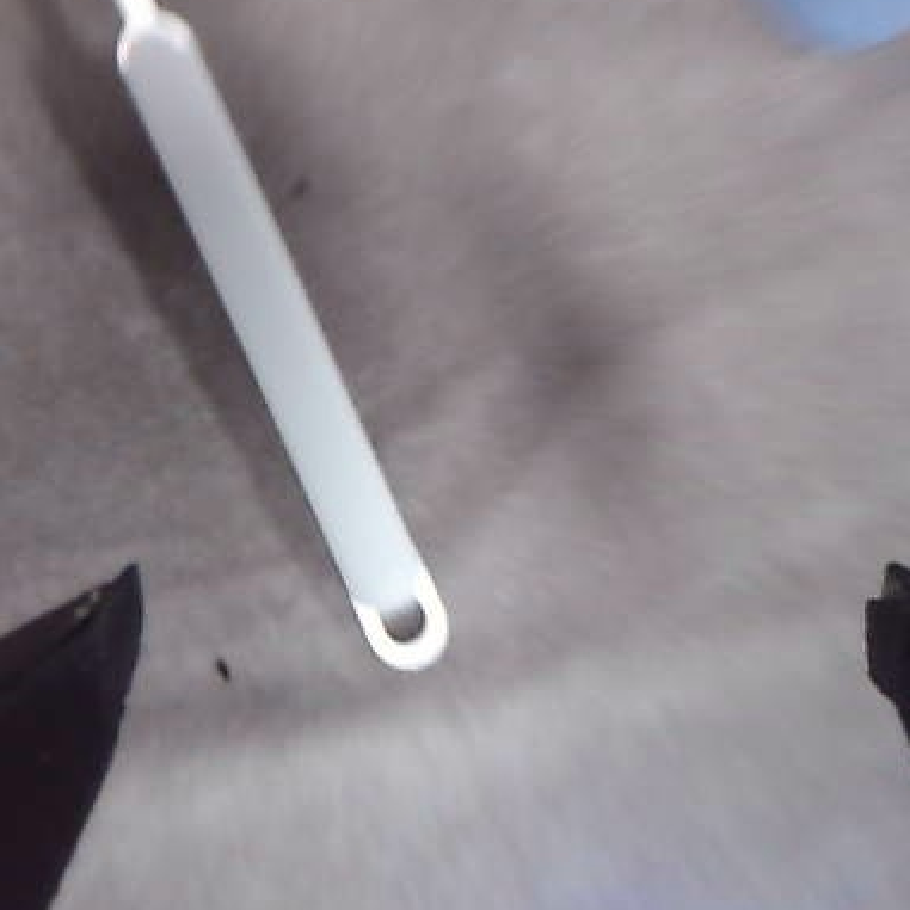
**Question:** Does the cup brush at (271, 323) appear on the left or right relative to the tool tip?
(A) right (B) left
**Answer:** (B) left

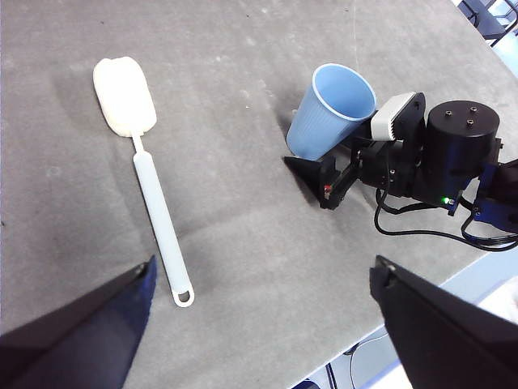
**Question:** Does the cup appear on the left or right relative to the tool tip?
(A) right (B) left
**Answer:** (A) right

